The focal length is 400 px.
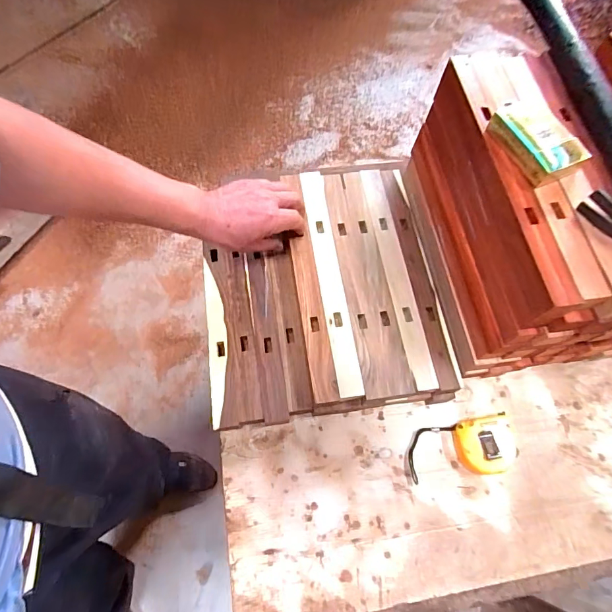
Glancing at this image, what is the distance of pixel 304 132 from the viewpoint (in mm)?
1652

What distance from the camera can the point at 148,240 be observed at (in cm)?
143.3

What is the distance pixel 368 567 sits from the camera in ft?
1.479

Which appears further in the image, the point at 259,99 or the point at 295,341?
the point at 259,99

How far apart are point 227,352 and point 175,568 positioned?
0.854m

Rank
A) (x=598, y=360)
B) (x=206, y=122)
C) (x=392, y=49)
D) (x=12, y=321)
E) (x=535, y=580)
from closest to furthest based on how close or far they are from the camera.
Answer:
(x=535, y=580)
(x=598, y=360)
(x=12, y=321)
(x=206, y=122)
(x=392, y=49)

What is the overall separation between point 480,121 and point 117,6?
210.6cm

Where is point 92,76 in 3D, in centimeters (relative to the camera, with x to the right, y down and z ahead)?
(-90.1, -97.0, 170.5)

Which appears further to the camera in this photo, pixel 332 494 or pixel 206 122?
pixel 206 122

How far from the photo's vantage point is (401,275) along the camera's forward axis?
53.6cm

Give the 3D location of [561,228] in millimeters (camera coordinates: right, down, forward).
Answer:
(250, -76, 395)

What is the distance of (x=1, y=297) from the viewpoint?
4.274 ft

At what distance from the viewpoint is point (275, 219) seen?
1.579 feet

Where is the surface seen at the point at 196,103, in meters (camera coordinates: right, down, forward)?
(-0.457, -0.845, 1.682)

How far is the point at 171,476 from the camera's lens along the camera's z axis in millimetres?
1086

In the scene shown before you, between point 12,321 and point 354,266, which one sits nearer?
point 354,266

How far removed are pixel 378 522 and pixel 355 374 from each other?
17.4cm

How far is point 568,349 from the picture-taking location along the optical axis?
1.675ft

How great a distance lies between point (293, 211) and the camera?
1.642 ft

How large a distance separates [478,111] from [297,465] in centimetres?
45.9

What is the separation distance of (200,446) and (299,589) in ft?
2.529

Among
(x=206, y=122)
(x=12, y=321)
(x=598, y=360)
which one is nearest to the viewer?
(x=598, y=360)

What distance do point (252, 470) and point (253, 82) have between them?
1.693 metres
